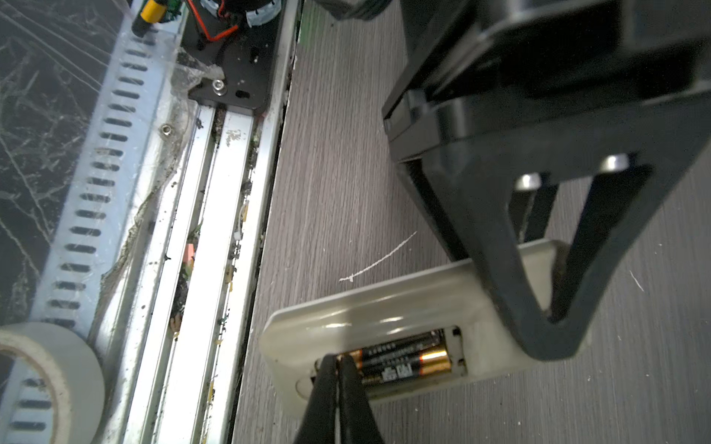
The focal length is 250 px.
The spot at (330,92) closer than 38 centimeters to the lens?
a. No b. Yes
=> b
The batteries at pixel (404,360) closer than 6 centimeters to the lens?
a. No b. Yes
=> a
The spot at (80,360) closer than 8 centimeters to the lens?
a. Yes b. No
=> b
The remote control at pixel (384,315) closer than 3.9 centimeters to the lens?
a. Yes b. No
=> b
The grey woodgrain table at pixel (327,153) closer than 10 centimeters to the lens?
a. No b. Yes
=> a
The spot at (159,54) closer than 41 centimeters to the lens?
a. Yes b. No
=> a
